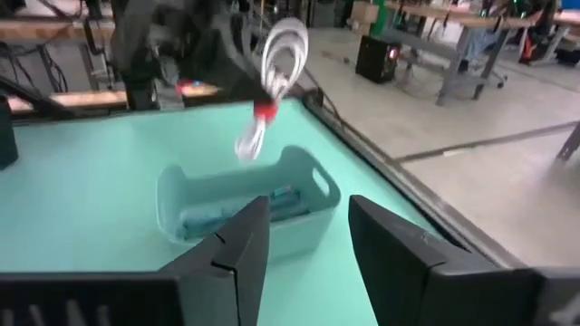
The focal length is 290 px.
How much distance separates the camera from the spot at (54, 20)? 123.0 centimetres, roughly.
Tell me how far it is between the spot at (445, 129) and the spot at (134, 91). It comes to 247.9 centimetres.
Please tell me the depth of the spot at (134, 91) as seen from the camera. Its depth is about 58.2 centimetres.
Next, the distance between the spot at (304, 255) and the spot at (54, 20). Close to 151.6 centimetres.
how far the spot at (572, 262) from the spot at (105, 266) About 194.8 centimetres.
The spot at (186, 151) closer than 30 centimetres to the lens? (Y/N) N
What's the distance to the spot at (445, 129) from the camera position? Close to 245.0 centimetres.
